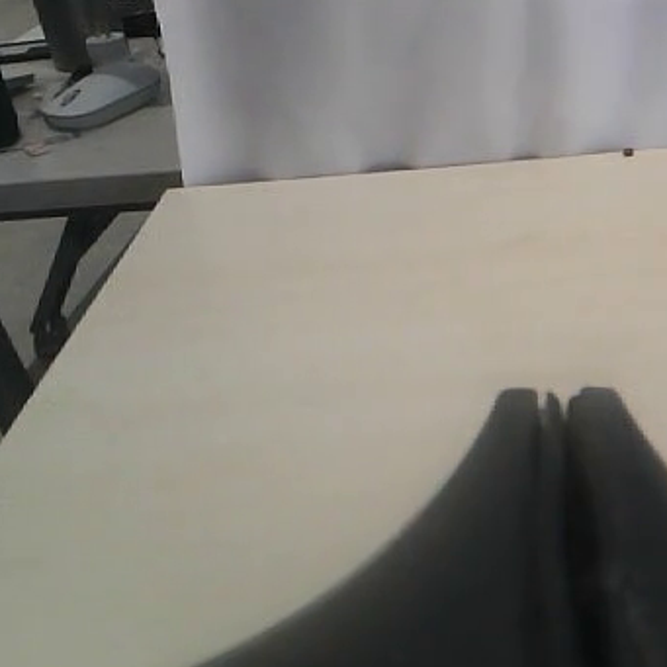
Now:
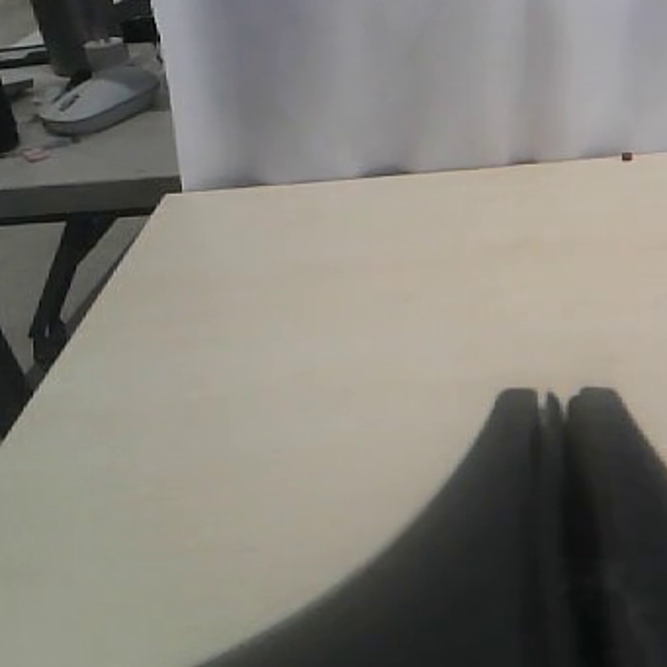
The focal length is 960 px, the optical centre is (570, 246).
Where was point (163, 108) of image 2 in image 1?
[164, 103]
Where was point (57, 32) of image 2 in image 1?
[58, 27]
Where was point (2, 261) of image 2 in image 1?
[4, 256]
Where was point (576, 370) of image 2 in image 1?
[576, 369]
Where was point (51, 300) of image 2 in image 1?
[52, 295]
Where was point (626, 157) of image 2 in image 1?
[628, 153]
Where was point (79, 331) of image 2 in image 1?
[80, 327]
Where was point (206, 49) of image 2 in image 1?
[208, 44]
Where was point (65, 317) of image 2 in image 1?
[66, 313]
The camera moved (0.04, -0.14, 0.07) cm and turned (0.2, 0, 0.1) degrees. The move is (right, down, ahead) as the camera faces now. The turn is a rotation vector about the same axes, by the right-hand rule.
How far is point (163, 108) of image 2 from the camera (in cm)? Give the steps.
Same point in image 1: (164, 103)
Lens distortion: small
Without the rotation = (164, 103) rotated by (-0.2, 0, -0.1) degrees = (164, 107)
Parallax in x = 164 - 163 = 1 px, too small to triangulate
Depth ~ 104.3 cm
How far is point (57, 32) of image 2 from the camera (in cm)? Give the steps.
Same point in image 1: (58, 27)
Lens distortion: too large to triangulate
Depth ~ 117.8 cm
